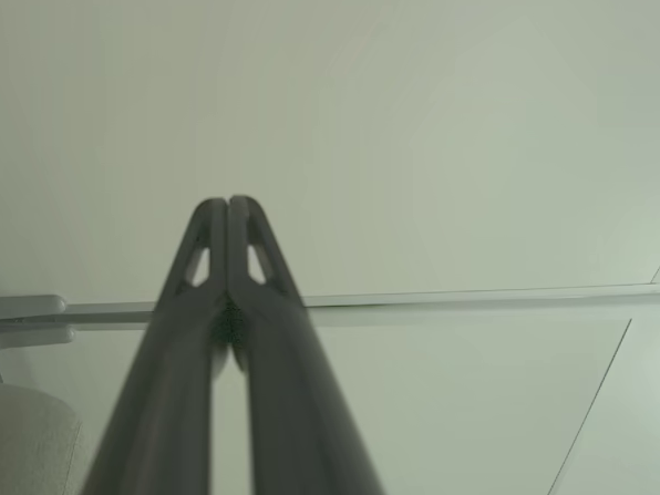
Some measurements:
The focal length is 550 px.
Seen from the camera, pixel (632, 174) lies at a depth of 84.2 centimetres.
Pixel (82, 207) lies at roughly 75.9 centimetres from the camera.
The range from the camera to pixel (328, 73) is 67.5 centimetres.
